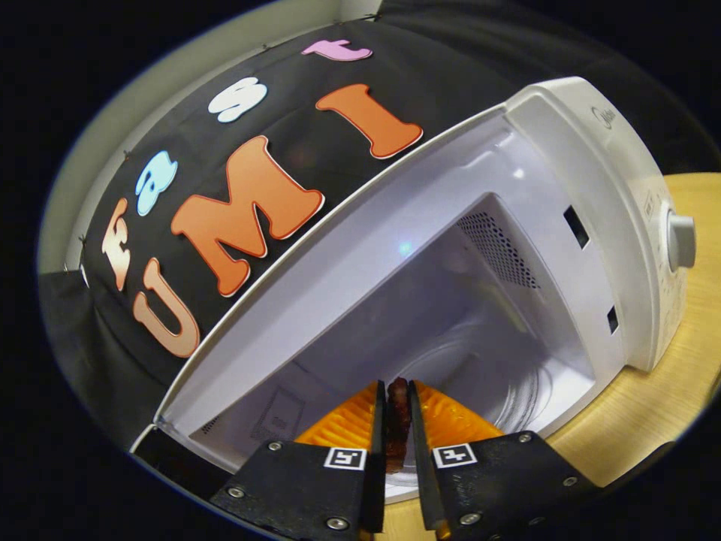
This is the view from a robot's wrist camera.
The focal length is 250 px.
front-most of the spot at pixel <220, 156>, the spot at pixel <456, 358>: The spot at pixel <456, 358>.
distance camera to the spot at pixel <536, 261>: 8.0 centimeters.
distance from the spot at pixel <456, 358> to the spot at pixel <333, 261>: 24.0 centimeters.
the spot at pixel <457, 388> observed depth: 21.7 centimeters.
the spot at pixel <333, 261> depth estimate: 8.0 centimeters.
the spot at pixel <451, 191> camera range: 7.3 centimeters.
